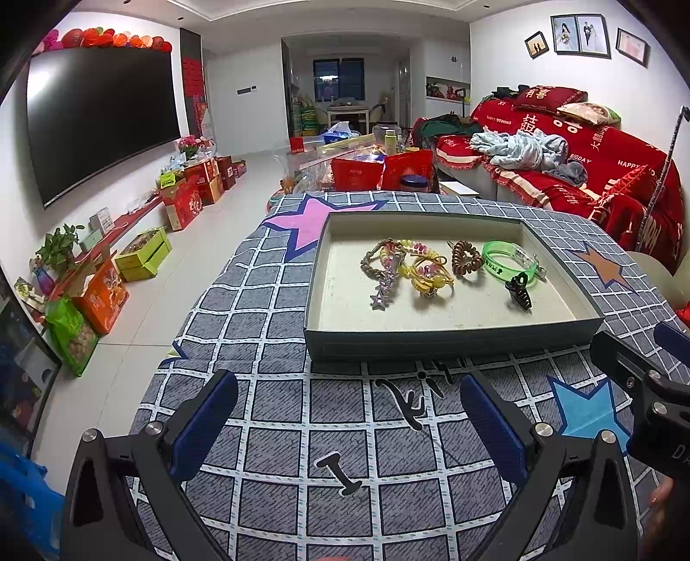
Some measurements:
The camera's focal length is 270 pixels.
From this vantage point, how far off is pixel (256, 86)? 3.284 m, roughly.
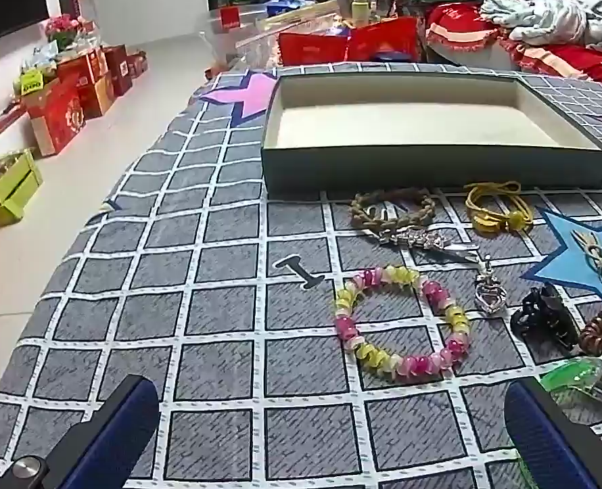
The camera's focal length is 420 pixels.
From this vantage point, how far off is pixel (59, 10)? 2.552 m, roughly.
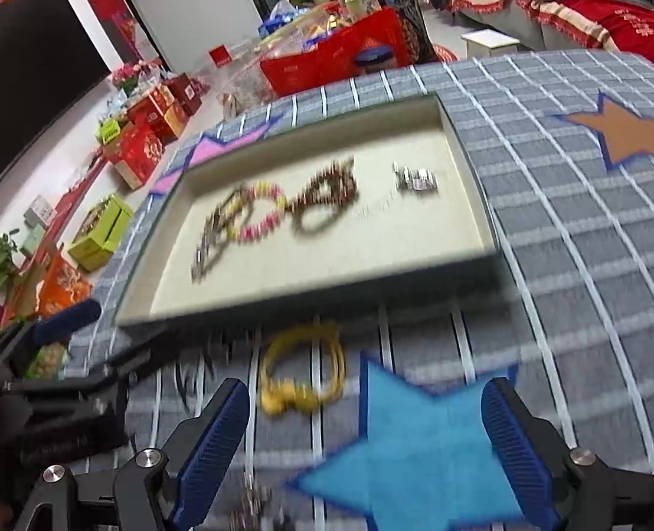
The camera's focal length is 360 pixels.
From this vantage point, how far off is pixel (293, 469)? 0.173 m, roughly.
